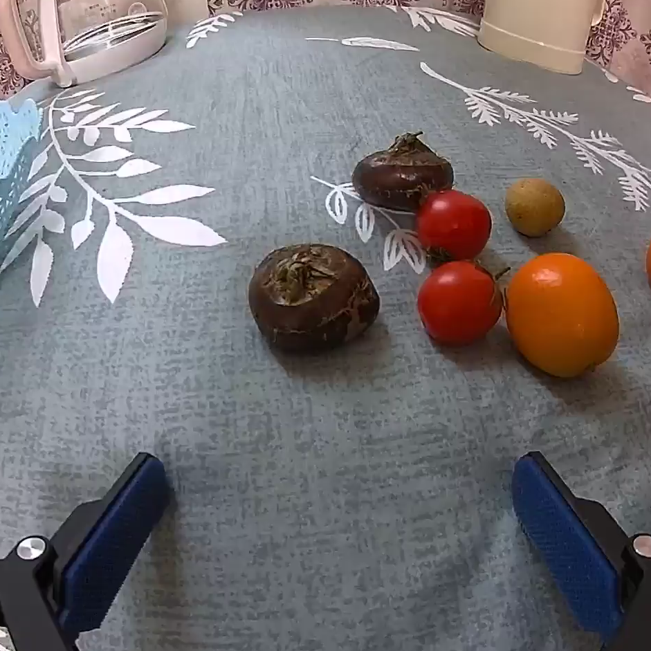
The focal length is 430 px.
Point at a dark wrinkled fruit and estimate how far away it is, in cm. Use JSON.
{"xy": [311, 295], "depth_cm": 12.4}
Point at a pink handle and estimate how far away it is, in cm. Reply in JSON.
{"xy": [27, 64], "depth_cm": 27.6}
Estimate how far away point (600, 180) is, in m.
0.204
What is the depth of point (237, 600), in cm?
9.1
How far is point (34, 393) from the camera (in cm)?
12.3
